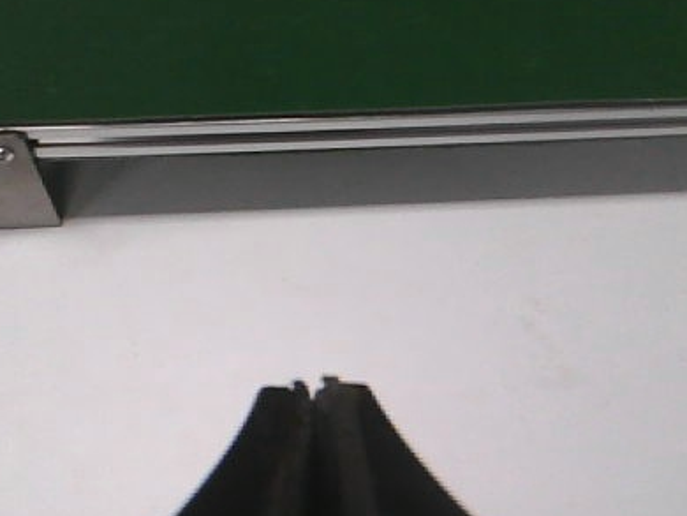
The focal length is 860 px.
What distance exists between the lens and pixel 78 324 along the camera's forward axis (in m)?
0.323

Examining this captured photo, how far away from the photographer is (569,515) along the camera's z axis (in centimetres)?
31.6

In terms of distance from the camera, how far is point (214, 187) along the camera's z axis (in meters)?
0.352

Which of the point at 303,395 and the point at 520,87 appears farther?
the point at 520,87

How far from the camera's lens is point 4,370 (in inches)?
12.35

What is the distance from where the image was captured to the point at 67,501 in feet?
0.980

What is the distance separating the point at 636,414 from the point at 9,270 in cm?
24.5

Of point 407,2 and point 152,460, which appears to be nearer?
point 407,2

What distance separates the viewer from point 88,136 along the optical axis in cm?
28.6

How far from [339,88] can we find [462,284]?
99 mm

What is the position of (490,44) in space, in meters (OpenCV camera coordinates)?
(0.049, -0.071, 0.289)

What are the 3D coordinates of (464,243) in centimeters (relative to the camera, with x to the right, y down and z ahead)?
(4.9, -0.6, 35.4)

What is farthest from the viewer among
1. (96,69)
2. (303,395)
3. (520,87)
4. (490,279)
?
(490,279)

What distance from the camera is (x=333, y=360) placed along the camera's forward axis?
329 millimetres

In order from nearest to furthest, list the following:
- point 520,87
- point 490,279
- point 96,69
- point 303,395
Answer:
1. point 303,395
2. point 96,69
3. point 520,87
4. point 490,279

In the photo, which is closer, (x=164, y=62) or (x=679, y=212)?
(x=164, y=62)

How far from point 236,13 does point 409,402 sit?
6.05 inches

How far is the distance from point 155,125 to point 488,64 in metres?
0.115

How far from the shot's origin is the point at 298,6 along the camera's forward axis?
0.893 feet

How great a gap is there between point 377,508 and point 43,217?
27.5 centimetres

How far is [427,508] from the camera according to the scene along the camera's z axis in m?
0.085

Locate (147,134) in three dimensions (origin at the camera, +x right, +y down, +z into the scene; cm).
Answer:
(-6.6, -4.2, 28.8)
